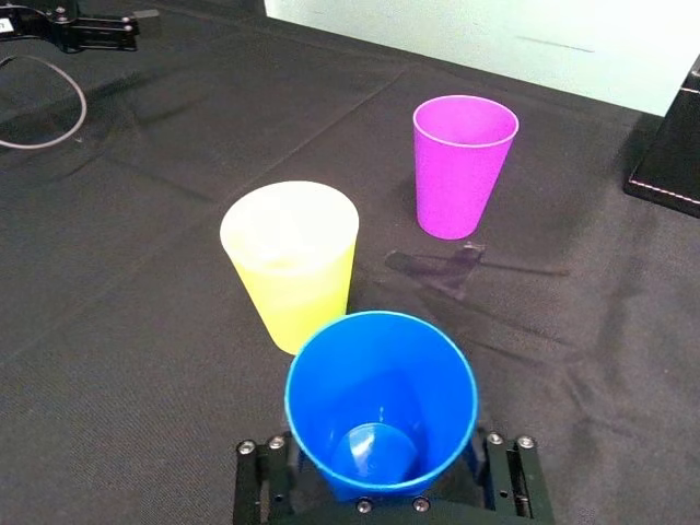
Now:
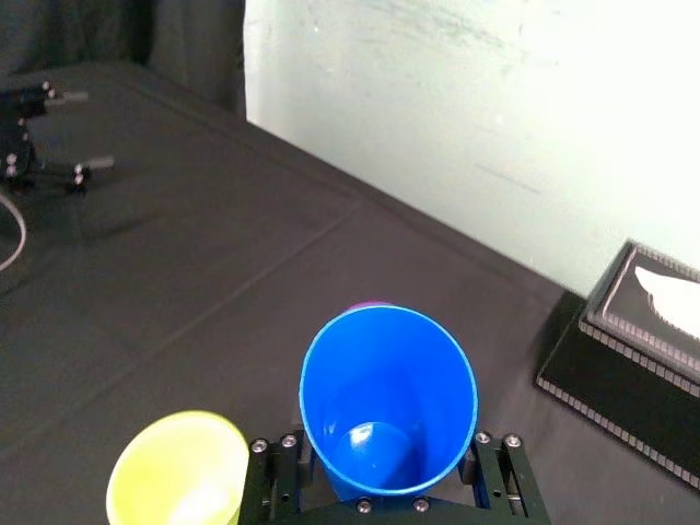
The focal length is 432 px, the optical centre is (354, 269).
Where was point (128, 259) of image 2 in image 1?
[185, 133]
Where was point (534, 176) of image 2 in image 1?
[586, 32]
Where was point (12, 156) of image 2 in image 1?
[61, 8]
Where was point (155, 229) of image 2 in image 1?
[206, 108]
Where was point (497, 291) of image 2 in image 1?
[568, 120]
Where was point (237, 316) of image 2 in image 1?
[303, 164]
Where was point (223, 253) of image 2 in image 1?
[277, 119]
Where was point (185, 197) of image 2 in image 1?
[228, 82]
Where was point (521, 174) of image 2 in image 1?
[571, 33]
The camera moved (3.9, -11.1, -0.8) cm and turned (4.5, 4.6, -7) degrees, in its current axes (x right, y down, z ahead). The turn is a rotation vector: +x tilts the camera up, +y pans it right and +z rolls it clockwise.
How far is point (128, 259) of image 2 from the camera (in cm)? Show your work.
Match in image 1: (185, 133)
Lens distortion: small
Without the rotation = (185, 133) rotated by (-4.5, -4.6, 7) degrees = (165, 144)
Disparity in y = 144 - 259 = -115 px
Pixels from centre = 144 - 269 = -125 px
Depth = (focal length * move down - pixels from centre * move ahead) / disparity = (432 * (-11.1) - (-125) * (-0.8)) / (-115) = (-4795.2 - 100) / (-115) = -4895.2 / (-115) = 42.6 cm
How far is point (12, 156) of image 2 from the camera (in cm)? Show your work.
Match in image 1: (61, 8)
Lens distortion: small
Without the rotation = (61, 8) rotated by (-4.5, -4.6, 7) degrees = (56, 4)
Disparity in y = 4 - 156 = -152 px
Pixels from centre = 4 - 269 = -265 px
Depth = (focal length * move down - pixels from centre * move ahead) / disparity = (432 * (-11.1) - (-265) * (-0.8)) / (-152) = (-4795.2 - 212) / (-152) = -5007.2 / (-152) = 32.9 cm
